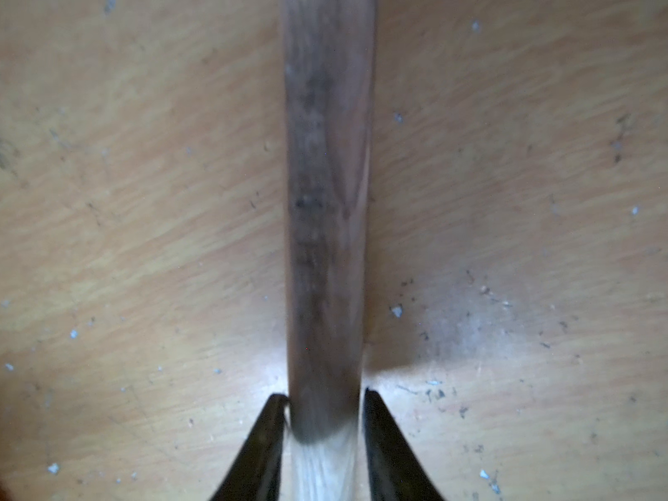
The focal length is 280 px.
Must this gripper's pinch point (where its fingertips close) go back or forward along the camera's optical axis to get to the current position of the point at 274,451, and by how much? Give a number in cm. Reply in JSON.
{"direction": "back", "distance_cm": 1.8}

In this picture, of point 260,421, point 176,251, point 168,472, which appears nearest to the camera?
point 260,421

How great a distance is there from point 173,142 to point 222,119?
20 millimetres

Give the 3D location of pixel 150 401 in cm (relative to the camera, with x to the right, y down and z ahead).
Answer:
(-8.3, 6.3, 12.1)

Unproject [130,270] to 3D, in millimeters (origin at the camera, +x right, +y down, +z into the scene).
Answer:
(-82, 7, 108)

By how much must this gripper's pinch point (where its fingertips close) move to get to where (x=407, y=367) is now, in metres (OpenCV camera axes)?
(0.032, -0.010, 0.009)

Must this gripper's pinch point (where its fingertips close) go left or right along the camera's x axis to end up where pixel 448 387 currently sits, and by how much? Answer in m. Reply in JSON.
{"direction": "right", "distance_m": 0.046}

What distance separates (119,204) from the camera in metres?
0.102

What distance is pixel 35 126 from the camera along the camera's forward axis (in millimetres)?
98

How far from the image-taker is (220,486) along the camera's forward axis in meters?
0.060

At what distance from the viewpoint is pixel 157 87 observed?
0.091m

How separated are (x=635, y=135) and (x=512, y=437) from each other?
9.9 cm

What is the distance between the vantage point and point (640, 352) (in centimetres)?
9.7

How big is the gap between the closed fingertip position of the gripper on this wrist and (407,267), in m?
0.054

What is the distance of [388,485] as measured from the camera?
0.213 feet

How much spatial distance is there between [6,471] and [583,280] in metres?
0.280

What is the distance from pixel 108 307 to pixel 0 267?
0.053 m

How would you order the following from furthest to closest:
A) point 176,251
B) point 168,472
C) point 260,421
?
point 168,472
point 176,251
point 260,421

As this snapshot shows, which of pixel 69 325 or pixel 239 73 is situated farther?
pixel 69 325

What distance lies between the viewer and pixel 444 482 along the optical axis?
115 mm

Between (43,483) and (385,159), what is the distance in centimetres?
22.9

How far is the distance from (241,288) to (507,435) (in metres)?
0.110

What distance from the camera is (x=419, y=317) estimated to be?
100 millimetres

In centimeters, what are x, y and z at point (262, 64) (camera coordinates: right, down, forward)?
(-2.3, -5.5, 8.7)

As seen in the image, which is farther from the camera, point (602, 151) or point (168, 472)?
point (168, 472)

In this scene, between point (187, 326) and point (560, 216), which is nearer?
point (560, 216)

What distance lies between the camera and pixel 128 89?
92mm
